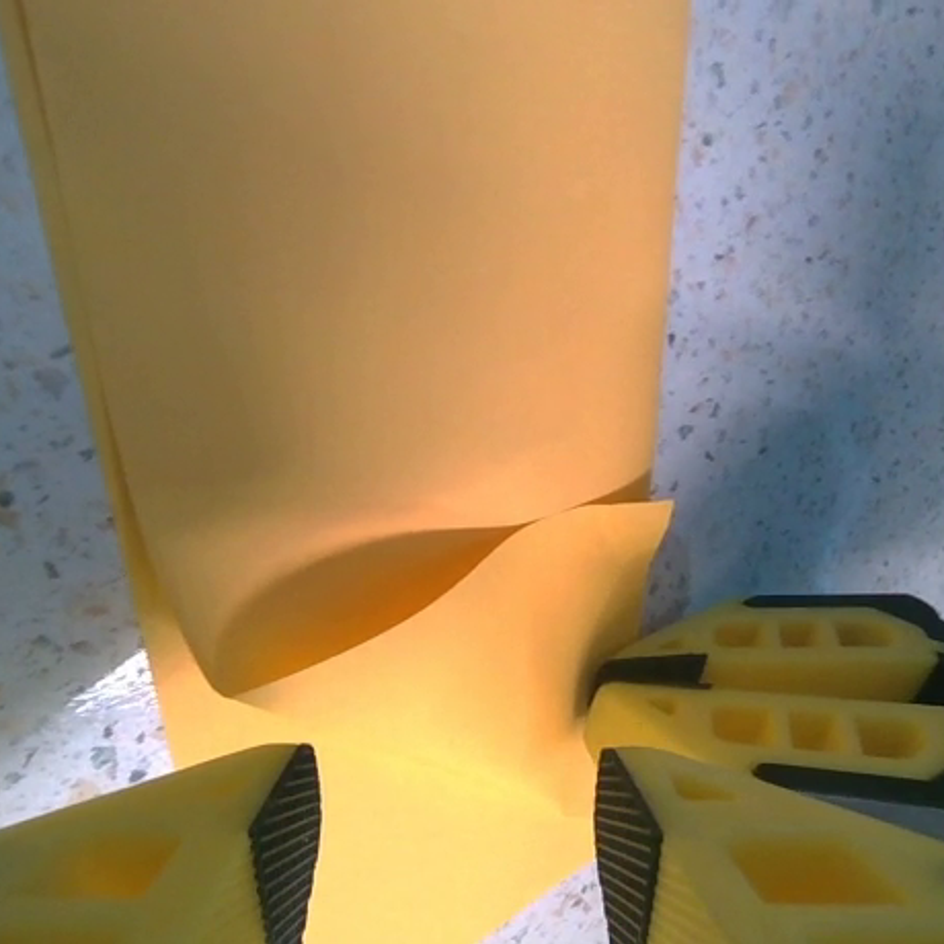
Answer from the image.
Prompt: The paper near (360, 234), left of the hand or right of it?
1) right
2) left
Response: 2

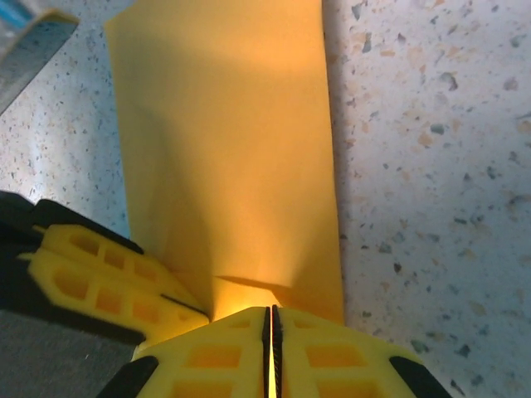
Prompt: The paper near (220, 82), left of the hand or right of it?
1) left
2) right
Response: 1

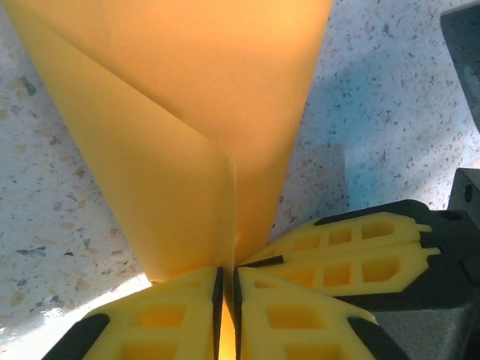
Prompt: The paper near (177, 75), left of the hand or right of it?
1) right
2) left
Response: 2

